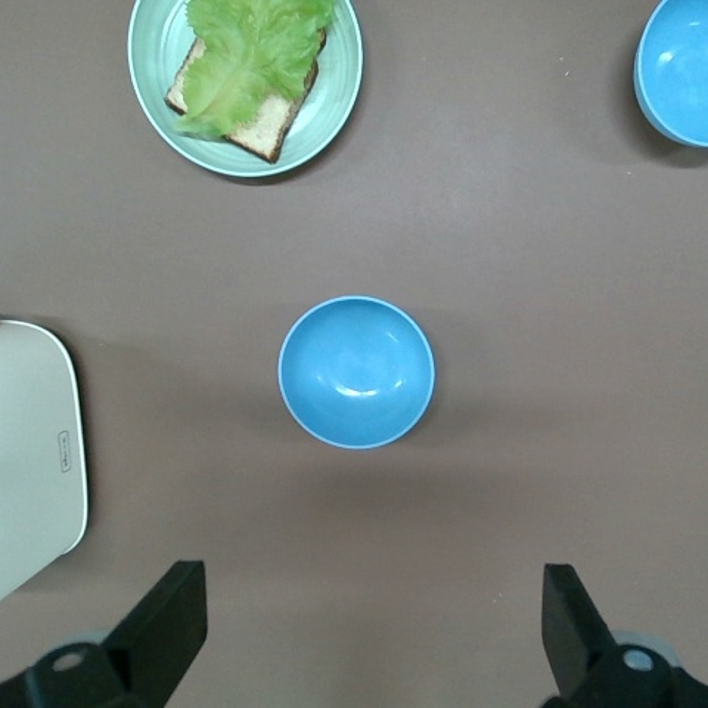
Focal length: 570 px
Q: Measured only along the gripper's pointing direction, how far away from the fingertips is the blue bowl at (354, 362)? Answer in a sentence.
A: The blue bowl at (354, 362) is 375 mm ahead.
Q: how far do the fingers have to go forward to get to the toaster
Answer in a sentence.
A: That'd be 282 mm.
Q: Relative to the gripper, how far over to the left or right is the blue bowl at (354, 362)? Answer in a sentence.
A: I'd say 45 mm to the left.
Q: Need to know: does aligning with the toaster require a leftward move of the jaws? (yes/no)
A: yes
